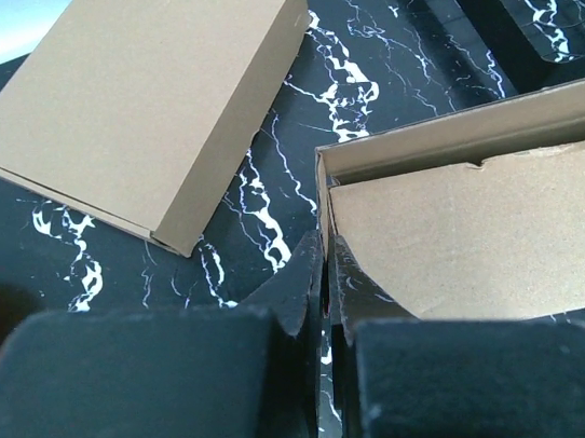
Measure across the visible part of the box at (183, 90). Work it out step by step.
True size ~ 19.6 cm
Edge pixels: (54, 25), (258, 129)
Size in the image = sqrt((258 - 54)**2 + (129 - 25)**2) = 229 px
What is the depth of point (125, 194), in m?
0.300
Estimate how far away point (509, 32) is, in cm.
33.4
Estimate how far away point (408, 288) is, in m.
0.147
